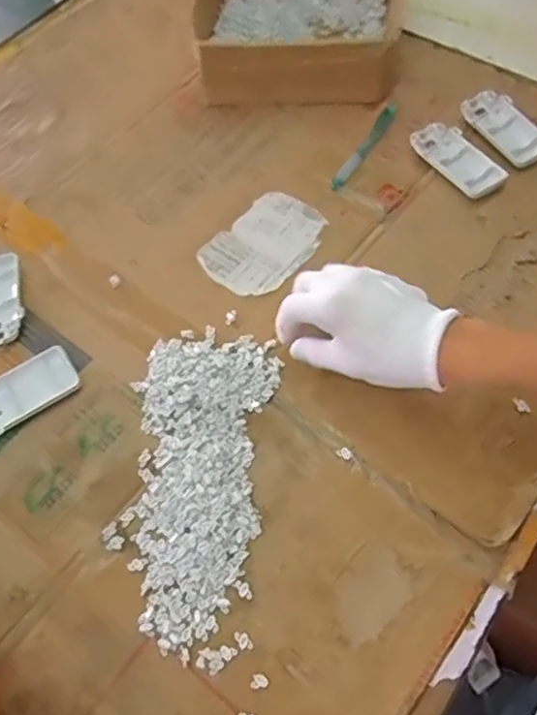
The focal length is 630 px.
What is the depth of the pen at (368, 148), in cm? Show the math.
Edges: (395, 106), (333, 191)
Real size parallel to the image plane ≈ 10.4 cm
Size in pixels = √((395 − 333)² + (191 − 106)²) = 105 px
Depth = focal length × real size / size in pixels = 630 × 10.4 / 105 = 62.4 cm
